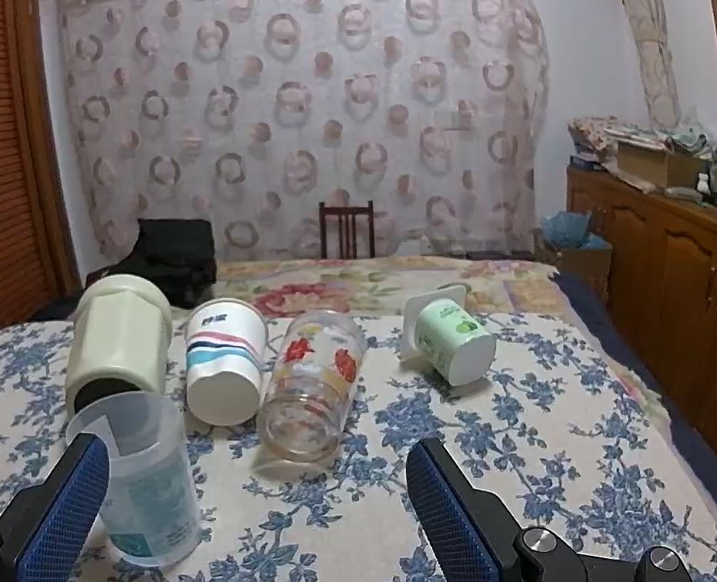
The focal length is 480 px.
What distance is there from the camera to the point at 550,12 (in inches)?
71.41

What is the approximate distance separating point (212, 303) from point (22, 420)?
18.9 cm

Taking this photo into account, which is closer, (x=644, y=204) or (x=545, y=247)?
(x=644, y=204)

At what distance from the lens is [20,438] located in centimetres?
28.3

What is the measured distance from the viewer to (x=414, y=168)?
2063mm

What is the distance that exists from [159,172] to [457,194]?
1366mm

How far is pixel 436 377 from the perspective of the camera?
1.241 feet

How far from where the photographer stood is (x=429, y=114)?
1.98 meters

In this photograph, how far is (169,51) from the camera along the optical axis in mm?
1828

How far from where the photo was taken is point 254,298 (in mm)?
1256

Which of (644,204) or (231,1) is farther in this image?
(231,1)

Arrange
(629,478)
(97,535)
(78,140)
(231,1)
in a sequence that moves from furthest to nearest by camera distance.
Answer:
(78,140), (231,1), (629,478), (97,535)

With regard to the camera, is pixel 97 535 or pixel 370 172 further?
pixel 370 172

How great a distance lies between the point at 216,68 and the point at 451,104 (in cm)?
104.2

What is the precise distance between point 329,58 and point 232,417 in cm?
192.4

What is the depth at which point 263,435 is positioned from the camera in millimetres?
277

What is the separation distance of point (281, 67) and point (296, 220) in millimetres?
698

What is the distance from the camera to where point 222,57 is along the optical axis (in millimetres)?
1863

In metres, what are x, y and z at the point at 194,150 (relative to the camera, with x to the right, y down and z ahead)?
(-0.722, -0.647, 1.997)

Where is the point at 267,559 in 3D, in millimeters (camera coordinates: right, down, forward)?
(-41, 136, 210)

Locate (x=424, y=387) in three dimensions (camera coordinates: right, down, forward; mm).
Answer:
(53, 74, 365)

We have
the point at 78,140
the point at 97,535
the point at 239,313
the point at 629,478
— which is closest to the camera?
the point at 97,535

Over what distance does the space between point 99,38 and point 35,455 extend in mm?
2216
